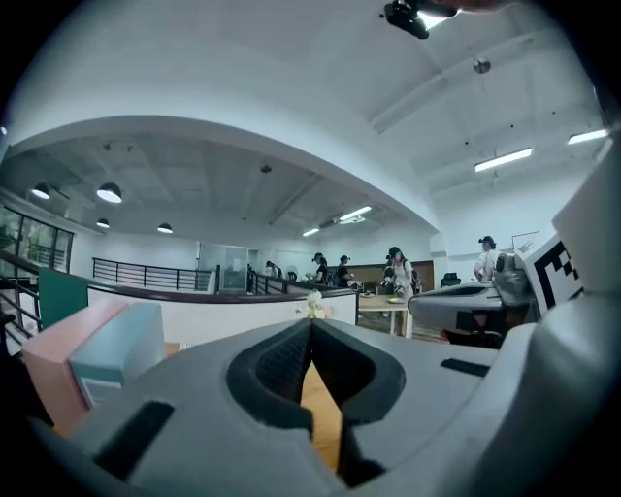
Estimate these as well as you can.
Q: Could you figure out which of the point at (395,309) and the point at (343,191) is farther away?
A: The point at (343,191).
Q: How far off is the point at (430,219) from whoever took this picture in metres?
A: 2.68m.
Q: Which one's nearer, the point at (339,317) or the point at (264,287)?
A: The point at (339,317).
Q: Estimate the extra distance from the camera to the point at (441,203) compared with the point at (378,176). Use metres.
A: 1.37m.
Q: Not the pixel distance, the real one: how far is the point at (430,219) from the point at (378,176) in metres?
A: 2.03m.
